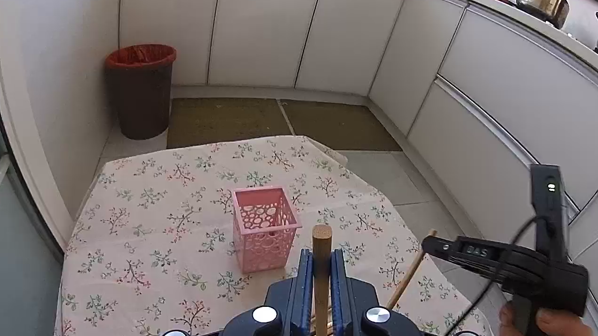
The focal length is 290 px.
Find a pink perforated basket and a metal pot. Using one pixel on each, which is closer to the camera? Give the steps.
Pink perforated basket: at (265, 250), depth ≈ 36.9 cm
Metal pot: at (536, 2), depth ≈ 71.2 cm
Depths: 36.9 < 71.2
Answer: pink perforated basket
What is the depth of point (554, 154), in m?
0.622
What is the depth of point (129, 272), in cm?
33.7
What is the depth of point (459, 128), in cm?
95.1
